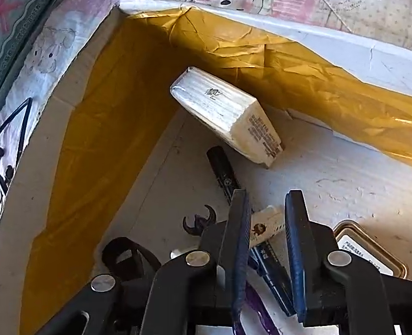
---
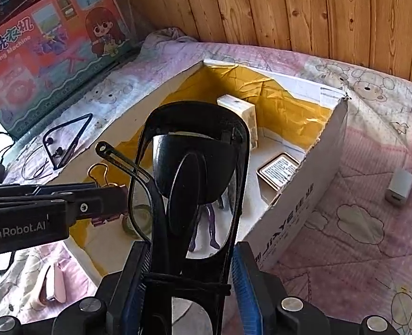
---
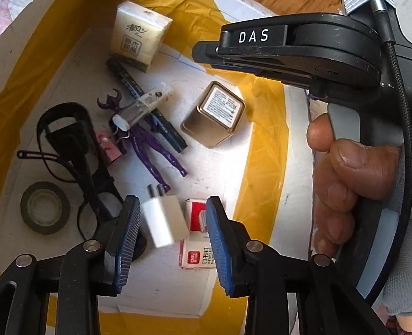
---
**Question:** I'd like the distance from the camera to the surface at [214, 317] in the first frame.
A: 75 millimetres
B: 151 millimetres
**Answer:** A

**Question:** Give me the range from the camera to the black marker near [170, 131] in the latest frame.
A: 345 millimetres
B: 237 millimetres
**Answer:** B

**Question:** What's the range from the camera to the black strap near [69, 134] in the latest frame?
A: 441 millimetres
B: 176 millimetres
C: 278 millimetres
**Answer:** B

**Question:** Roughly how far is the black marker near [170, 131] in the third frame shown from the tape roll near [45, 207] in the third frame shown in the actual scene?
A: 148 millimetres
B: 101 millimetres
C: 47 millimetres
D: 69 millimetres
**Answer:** A

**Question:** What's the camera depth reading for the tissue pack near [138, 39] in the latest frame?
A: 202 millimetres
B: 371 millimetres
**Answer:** A

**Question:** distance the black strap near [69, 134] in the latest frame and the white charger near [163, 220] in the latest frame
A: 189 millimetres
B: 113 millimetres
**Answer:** B

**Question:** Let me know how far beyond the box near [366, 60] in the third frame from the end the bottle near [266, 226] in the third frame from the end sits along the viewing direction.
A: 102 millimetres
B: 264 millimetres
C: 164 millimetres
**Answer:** A

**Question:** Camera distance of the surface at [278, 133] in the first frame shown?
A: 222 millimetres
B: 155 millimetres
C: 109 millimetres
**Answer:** A

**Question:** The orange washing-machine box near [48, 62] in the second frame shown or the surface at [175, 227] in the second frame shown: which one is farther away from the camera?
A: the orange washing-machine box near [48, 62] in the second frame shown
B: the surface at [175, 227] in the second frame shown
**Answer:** A

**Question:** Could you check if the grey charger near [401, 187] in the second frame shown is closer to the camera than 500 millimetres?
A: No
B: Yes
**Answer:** B

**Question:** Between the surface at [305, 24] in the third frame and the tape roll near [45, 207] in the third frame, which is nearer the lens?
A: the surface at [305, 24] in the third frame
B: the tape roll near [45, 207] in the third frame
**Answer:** A

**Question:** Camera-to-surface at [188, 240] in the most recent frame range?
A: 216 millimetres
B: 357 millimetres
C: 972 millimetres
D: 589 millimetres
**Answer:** A

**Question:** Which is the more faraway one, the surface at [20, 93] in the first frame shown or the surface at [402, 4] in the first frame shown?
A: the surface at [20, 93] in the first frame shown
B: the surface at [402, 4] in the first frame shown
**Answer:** A

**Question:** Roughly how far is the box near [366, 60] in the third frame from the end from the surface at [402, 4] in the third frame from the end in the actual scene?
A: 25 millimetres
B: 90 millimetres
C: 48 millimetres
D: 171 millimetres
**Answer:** D

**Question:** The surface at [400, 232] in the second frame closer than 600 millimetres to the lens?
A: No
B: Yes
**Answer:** B

